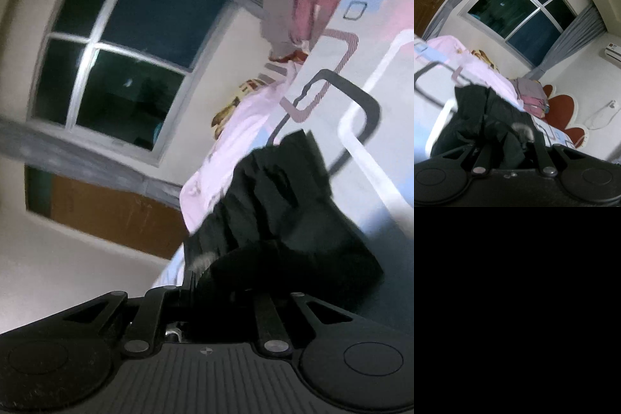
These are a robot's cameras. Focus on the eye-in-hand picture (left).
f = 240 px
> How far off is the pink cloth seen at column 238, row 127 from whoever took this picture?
0.91 metres
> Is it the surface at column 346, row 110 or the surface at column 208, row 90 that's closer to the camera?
the surface at column 346, row 110
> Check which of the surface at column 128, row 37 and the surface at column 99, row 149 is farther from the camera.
the surface at column 99, row 149
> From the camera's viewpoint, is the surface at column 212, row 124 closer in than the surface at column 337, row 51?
no
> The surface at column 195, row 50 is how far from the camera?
1.53 metres
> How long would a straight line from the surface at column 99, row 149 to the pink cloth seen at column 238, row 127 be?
1.61 metres
